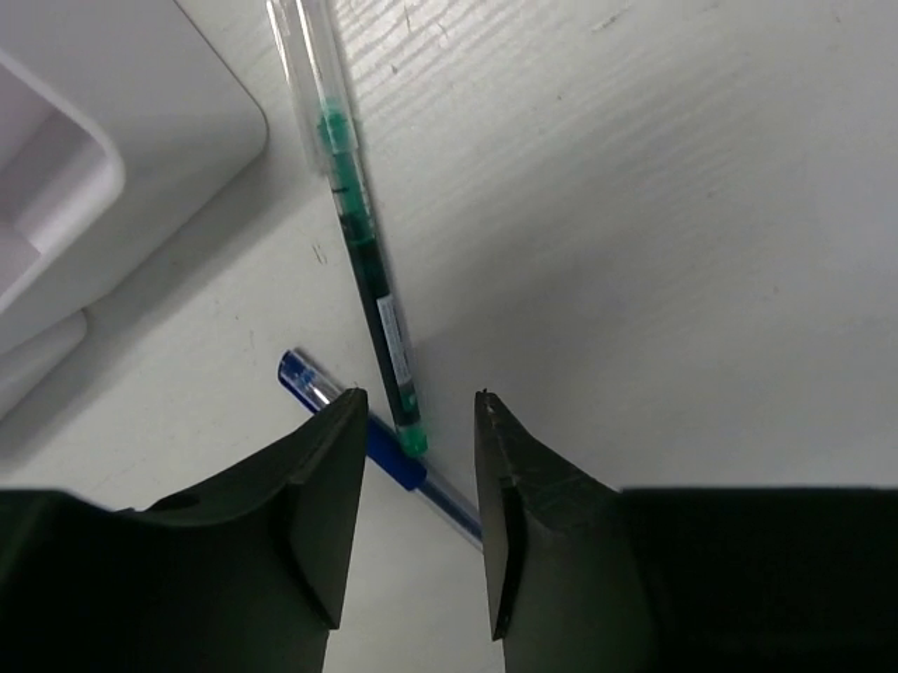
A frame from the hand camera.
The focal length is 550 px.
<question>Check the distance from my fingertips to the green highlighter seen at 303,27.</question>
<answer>Looks like 105 millimeters.</answer>
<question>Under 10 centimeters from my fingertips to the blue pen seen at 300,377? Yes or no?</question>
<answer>yes</answer>
